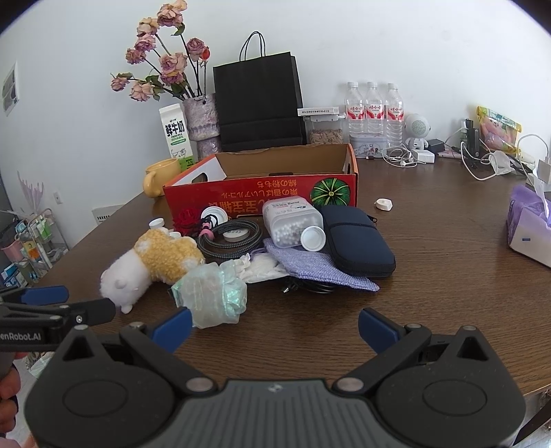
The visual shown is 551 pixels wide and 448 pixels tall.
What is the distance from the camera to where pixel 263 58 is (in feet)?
1.899

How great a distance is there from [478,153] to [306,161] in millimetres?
597

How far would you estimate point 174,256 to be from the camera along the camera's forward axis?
263 millimetres

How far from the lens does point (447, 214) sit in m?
0.354

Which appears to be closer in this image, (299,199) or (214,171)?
(299,199)

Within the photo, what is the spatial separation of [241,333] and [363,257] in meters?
0.138

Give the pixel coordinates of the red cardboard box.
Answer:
[261,192]

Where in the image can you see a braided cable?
(228, 254)

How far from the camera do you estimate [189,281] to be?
0.209 meters

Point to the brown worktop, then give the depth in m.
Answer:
[430,241], 0.301 m

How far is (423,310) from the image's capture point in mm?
211

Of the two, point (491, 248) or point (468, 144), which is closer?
point (491, 248)

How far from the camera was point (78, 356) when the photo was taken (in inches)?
2.39

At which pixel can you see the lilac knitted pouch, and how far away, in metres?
(322,266), 0.238 metres

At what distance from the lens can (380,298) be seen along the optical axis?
236 millimetres

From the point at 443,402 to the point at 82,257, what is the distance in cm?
54.7

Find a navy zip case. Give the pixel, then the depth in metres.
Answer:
(358,241), 0.266 metres

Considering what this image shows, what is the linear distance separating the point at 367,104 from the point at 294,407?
2.649ft

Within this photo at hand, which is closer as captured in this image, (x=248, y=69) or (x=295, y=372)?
(x=295, y=372)

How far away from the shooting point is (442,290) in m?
0.226

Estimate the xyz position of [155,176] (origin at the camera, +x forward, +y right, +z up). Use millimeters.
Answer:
(566, -299, 180)

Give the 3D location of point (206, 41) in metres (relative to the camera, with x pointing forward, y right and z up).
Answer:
(0.642, -0.239, 0.712)
